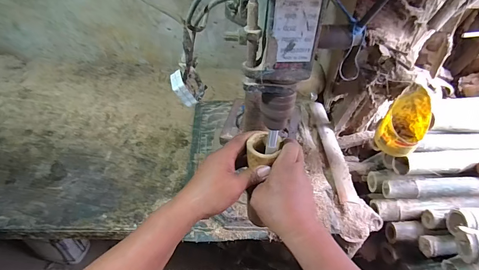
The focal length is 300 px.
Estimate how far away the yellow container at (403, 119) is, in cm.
68.0
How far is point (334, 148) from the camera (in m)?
0.814
